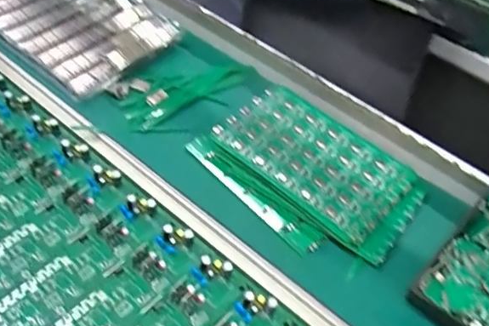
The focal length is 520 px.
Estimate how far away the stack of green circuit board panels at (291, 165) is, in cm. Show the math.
Opposite edges: (216, 124), (397, 241)
Real size ≈ 20.7 cm
Apparent size = √((397 − 216)² + (241 − 124)²) = 216 px
Depth = focal length × real size ÷ apparent size = 520 × 20.7 ÷ 216 = 49.8 cm
